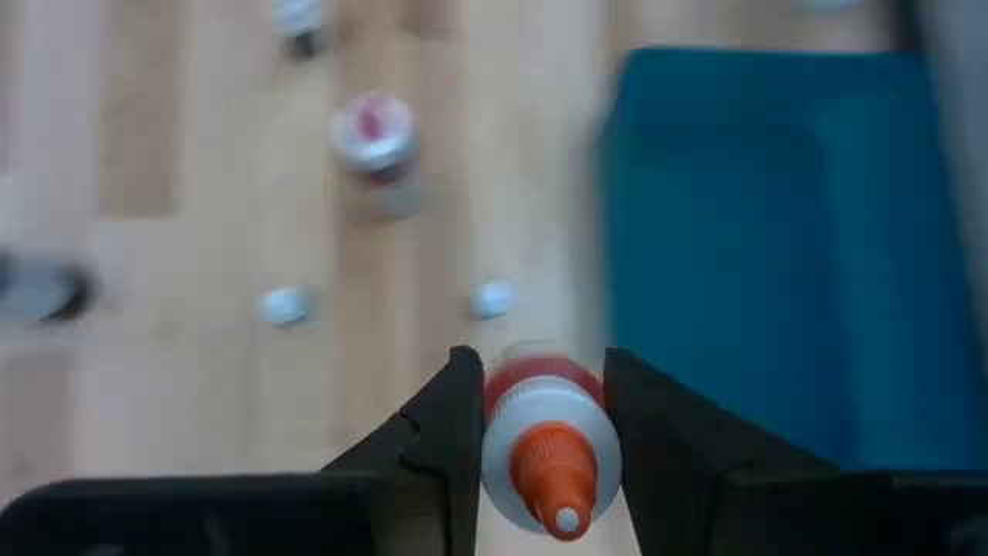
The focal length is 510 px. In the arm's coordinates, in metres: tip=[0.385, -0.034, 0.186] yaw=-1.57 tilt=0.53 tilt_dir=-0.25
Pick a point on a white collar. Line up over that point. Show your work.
White collar: at (507, 436)
Going straight down, the gripper lands at: (544, 366)
Gap right in the picture ≈ -0.011 m
Gap up in the picture ≈ -0.012 m
Picture right, in the arm's axes = (cos(yaw), sin(yaw)) = (cos(-1.57), sin(-1.57)) = (0.001, -1.000)
Picture up, in the arm's axes = (-sin(yaw), cos(yaw)) = (1.000, 0.001)
Move = gap right × picture right + gap up × picture up = -0.011 × (0.001, -1.000) + (-0.012) × (1.000, 0.001) = (-0.012, 0.011) m
New position = tip + move = (0.385, -0.034) + (-0.012, 0.011) = (0.373, -0.023) m
Length of the move = √((-0.012)² + 0.011²) = 0.016 m
Lined up before moving (within 0.02 m)? 0.016 < 0.02, so yes
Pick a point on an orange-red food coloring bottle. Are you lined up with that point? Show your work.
Orange-red food coloring bottle: at (547, 445)
Going straight down, the gripper lands at: (544, 366)
Gap right in the picture ≈ -0.005 m
Gap up in the picture ≈ -0.013 m
Picture right, in the arm's axes = (cos(yaw), sin(yaw)) = (cos(-1.57), sin(-1.57)) = (0.001, -1.000)
Picture up, in the arm's axes = (-sin(yaw), cos(yaw)) = (1.000, 0.001)
Move = gap right × picture right + gap up × picture up = -0.005 × (0.001, -1.000) + (-0.013) × (1.000, 0.001) = (-0.013, 0.005) m
New position = tip + move = (0.385, -0.034) + (-0.013, 0.005) = (0.372, -0.029) m
Length of the move = √((-0.013)² + 0.005²) = 0.014 m
Lined up (within 0.02 m)? 0.014 < 0.02, so yes
